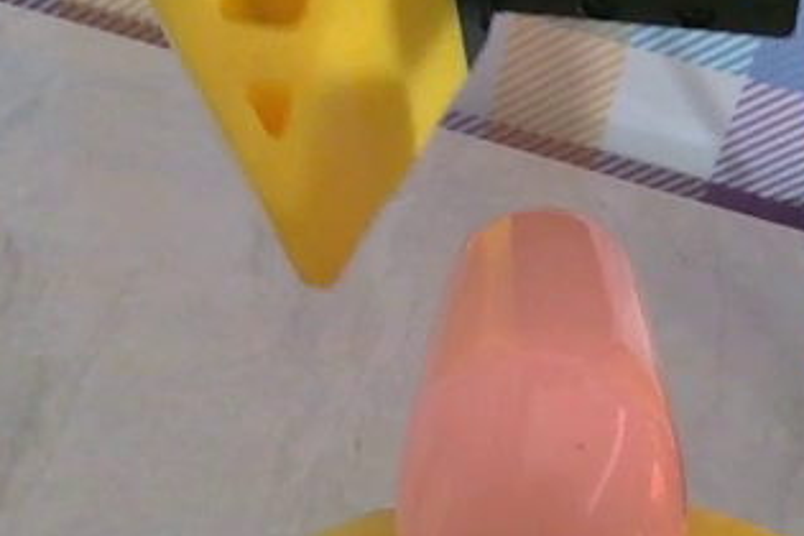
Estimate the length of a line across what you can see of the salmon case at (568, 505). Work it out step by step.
Physical span ~ 2.0 cm
Endpoints: (396, 505), (687, 505)
Apparent span = 687 - 396 = 291 px
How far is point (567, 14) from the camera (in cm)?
17.1
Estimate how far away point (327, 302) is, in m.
0.532
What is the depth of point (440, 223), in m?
0.615
